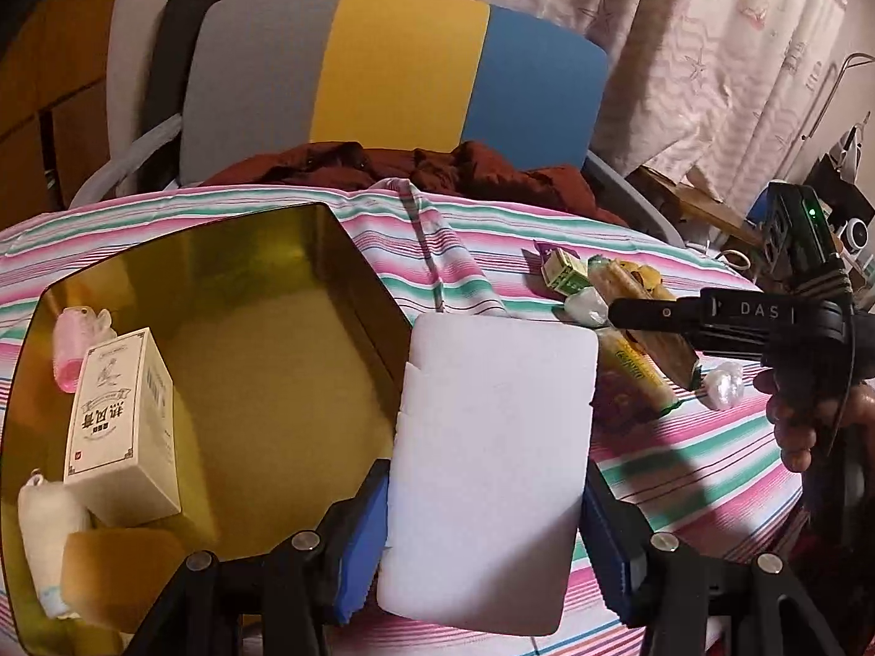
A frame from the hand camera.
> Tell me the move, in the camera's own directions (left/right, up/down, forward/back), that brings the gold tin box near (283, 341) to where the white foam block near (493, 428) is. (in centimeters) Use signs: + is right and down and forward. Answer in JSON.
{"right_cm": 14.4, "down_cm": 3.5, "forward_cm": -13.7}
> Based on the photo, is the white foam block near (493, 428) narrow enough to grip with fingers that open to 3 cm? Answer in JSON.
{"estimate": false}
